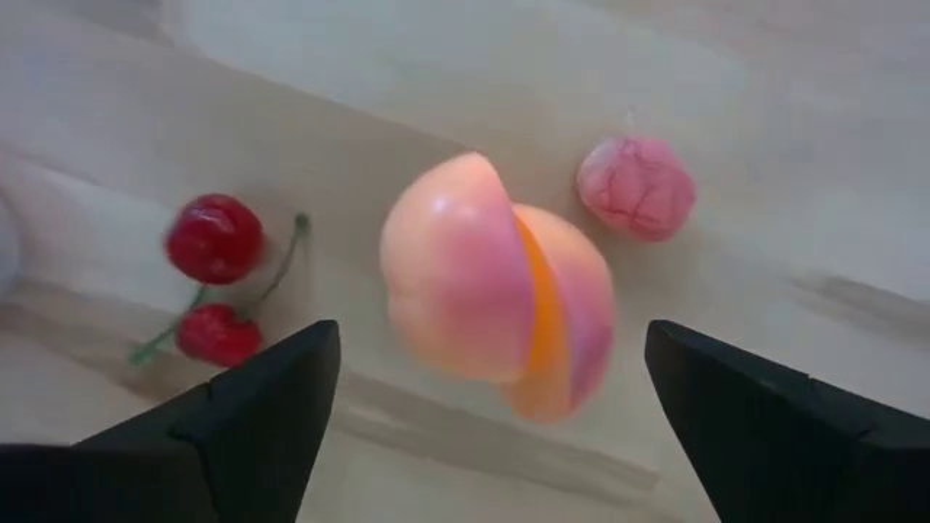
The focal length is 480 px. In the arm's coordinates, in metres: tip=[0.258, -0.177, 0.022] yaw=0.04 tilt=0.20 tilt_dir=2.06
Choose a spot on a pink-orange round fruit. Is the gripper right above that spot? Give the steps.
Pink-orange round fruit: pixel (496, 291)
Where the gripper would land: (508, 343)
Gap right in the picture ≈ -0.003 m
Gap up in the picture ≈ 0.013 m
Picture right, in the arm's axes = (cos(yaw), sin(yaw)) = (cos(0.04), sin(0.04)) = (0.999, 0.040)
Picture up, in the arm's axes = (-sin(yaw), cos(yaw)) = (-0.040, 0.999)
Move = gap right × picture right + gap up × picture up = -0.003 × (0.999, 0.040) + 0.013 × (-0.040, 0.999) = (-0.004, 0.013) m
New position = tip + move = (0.258, -0.177) + (-0.004, 0.013) = (0.254, -0.164) m
Distance to move = √((-0.004)² + 0.013²) = 0.014 m
Lined up (within 0.02 m)? 0.014 < 0.02, so yes
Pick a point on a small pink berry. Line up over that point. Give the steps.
Small pink berry: pixel (637, 185)
Where the gripper would land: (508, 343)
Gap right in the picture ≈ 0.029 m
Gap up in the picture ≈ 0.036 m
Picture right, in the arm's axes = (cos(yaw), sin(yaw)) = (cos(0.04), sin(0.04)) = (0.999, 0.040)
Picture up, in the arm's axes = (-sin(yaw), cos(yaw)) = (-0.040, 0.999)
Move = gap right × picture right + gap up × picture up = 0.029 × (0.999, 0.040) + 0.036 × (-0.040, 0.999) = (0.028, 0.037) m
New position = tip + move = (0.258, -0.177) + (0.028, 0.037) = (0.286, -0.140) m
Distance to move = √(0.028² + 0.037²) = 0.046 m
Lined up already (within 0.02 m)? 0.046 ≥ 0.02, so no
